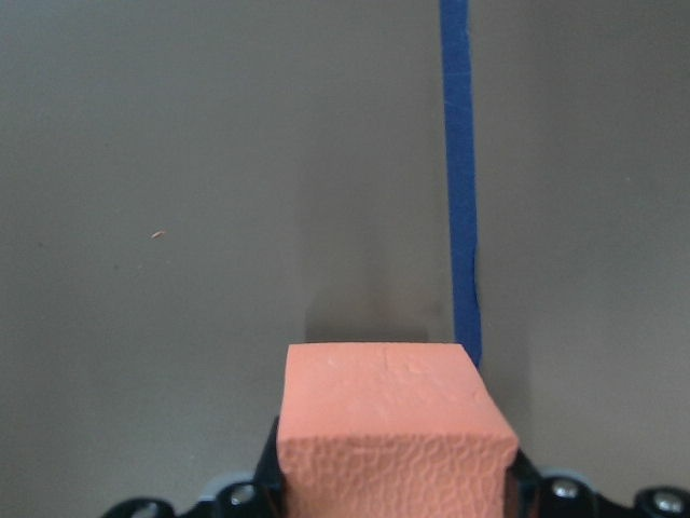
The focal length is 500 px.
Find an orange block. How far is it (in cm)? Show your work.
Pixel: (394, 431)
Endpoints: (278, 430), (511, 430)
Apparent span = 511 − 278 = 233 px
Physical span ≈ 5.6 cm
Distance = focal length × physical span ÷ apparent span = 500 × 5.6 ÷ 233 = 12.0 cm
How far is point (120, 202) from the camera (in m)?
0.177
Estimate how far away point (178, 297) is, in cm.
18.1
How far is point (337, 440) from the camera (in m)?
0.116
